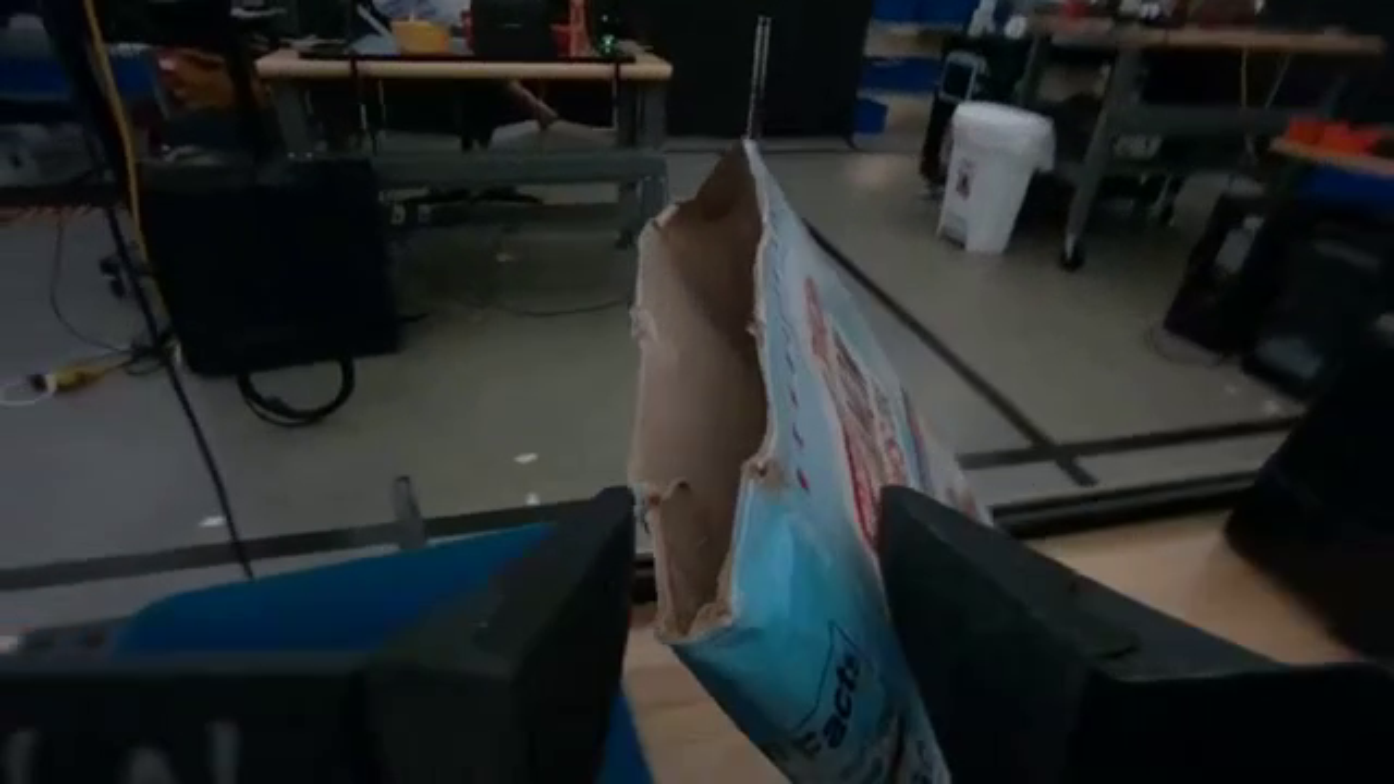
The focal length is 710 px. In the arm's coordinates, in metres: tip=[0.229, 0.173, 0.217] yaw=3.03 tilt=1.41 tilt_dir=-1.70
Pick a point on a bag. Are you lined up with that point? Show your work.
Bag: at (761, 501)
Going straight down, the gripper lands at: (766, 521)
Gap right in the image ≈ -0.005 m
Gap up in the image ≈ -0.014 m (measured in the arm's xy plane; from this camera angle, the point appears above the landing spot)
Image right, in the arm's axes = (cos(yaw), sin(yaw)) = (cos(3.03), sin(3.03)) = (-0.994, 0.111)
Image up, in the arm's axes = (-sin(yaw), cos(yaw)) = (-0.111, -0.994)
Move = gap right * image right + gap up * image up = -0.005 * (-0.994, 0.111) + (-0.014) * (-0.111, -0.994) = (0.007, 0.013) m
Goal = tip + move = (0.229, 0.173) + (0.007, 0.013) = (0.236, 0.186) m
Distance to move = sqrt(0.007^2 + 0.013^2) = 0.015 m
Lined up (within 0.02 m)? 0.015 < 0.02, so yes
